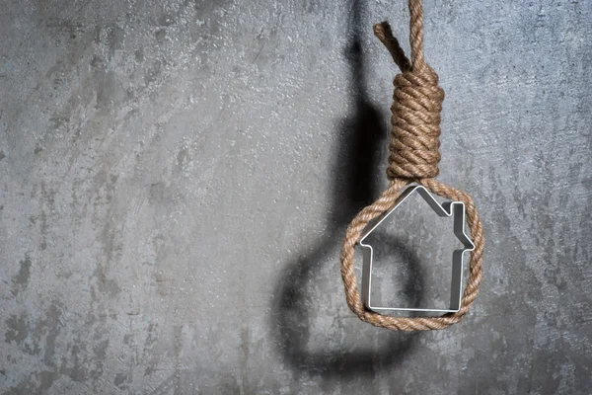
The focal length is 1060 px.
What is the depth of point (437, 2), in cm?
79.9
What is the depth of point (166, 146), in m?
0.769
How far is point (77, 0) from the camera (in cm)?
76.2
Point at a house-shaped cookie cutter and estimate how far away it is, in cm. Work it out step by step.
Position in the image: (456, 255)
Edges: (372, 310), (461, 201)
Span in pixels = sqrt((461 - 372)^2 + (310 - 201)^2) = 141 px
Real span: about 9.1 cm
Depth = focal length * real span / span in pixels = 1060 * 9.1 / 141 = 68.4 cm
